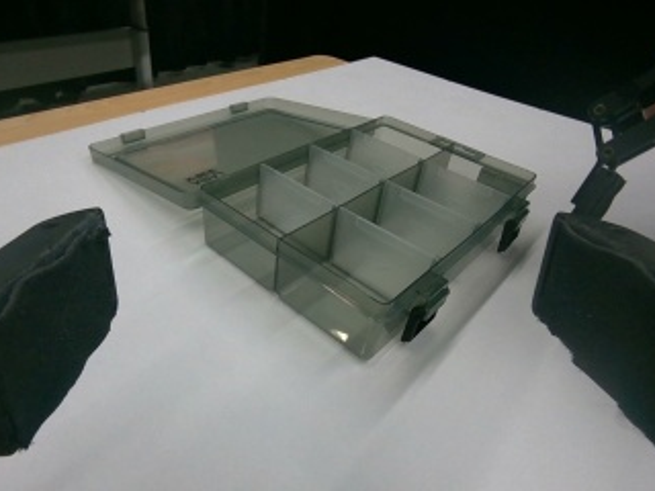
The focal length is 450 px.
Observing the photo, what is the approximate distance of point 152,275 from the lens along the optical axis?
0.247 m

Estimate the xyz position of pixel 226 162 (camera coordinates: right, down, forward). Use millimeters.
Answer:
(-82, -66, 351)

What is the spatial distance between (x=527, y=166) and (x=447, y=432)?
322 mm

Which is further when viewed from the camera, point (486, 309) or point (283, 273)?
point (486, 309)

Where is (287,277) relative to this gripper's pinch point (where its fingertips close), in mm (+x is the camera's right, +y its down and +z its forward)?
(-22, 15, 120)

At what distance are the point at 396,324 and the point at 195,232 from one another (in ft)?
0.471

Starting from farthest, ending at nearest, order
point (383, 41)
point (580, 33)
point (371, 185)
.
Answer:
1. point (383, 41)
2. point (580, 33)
3. point (371, 185)

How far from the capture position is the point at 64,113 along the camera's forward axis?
436 millimetres

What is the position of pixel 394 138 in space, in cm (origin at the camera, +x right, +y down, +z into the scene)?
(5.3, -8.8, 36.8)

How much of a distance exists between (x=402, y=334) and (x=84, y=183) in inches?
9.69

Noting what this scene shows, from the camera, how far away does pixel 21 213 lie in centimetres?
27.1

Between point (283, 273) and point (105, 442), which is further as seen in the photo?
point (283, 273)

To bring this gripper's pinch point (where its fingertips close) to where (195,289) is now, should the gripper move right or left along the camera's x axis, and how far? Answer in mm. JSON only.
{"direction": "left", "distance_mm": 75}

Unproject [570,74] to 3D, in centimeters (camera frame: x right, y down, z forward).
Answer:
(42.5, -30.1, 81.3)

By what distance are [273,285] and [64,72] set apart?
1746 millimetres

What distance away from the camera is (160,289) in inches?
9.37

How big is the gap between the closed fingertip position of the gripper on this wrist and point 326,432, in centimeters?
10.8

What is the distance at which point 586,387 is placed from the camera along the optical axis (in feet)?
0.759

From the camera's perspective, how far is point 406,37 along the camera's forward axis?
1.067 meters

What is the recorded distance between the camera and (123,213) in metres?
0.288

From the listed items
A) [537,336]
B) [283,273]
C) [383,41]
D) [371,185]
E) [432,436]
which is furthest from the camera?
[383,41]

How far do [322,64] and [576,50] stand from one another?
1.488 ft

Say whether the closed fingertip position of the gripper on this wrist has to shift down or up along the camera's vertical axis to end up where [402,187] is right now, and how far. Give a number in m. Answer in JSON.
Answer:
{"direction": "up", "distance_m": 0.038}

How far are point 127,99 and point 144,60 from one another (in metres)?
1.454

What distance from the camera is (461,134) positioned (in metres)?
0.488

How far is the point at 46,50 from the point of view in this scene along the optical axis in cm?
147.4
